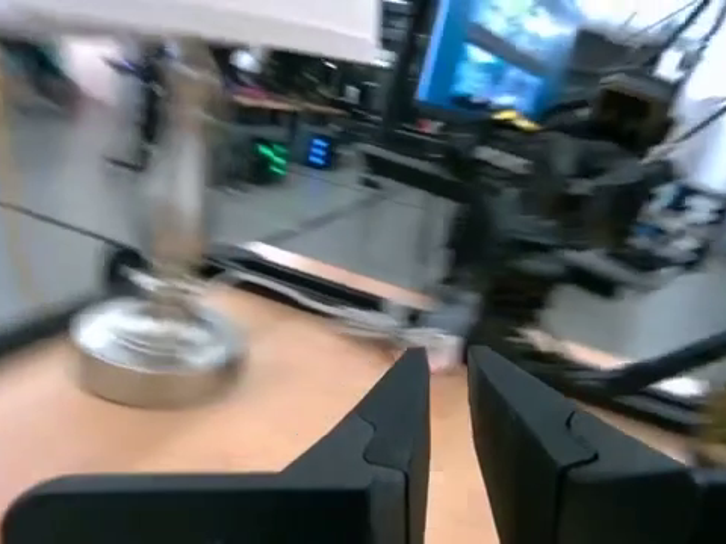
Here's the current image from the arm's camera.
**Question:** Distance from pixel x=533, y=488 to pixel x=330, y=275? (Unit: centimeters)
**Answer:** 65.2

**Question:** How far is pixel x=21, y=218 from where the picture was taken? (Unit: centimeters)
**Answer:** 297.2

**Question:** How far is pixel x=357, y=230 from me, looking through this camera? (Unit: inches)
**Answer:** 170.9

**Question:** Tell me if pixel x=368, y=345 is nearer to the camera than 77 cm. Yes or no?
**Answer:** Yes.

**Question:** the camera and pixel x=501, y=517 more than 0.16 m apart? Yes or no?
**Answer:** No.

